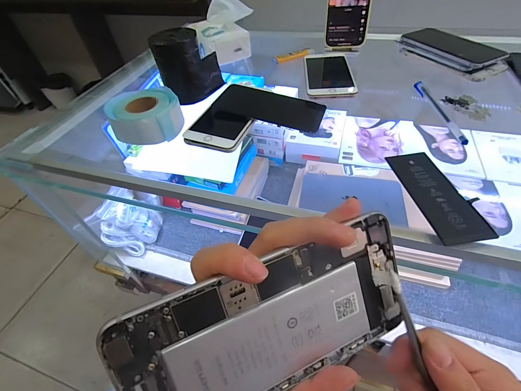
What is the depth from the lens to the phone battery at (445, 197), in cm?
26.8
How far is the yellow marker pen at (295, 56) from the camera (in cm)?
50.9
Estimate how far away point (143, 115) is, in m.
0.347
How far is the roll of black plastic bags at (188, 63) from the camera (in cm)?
40.6
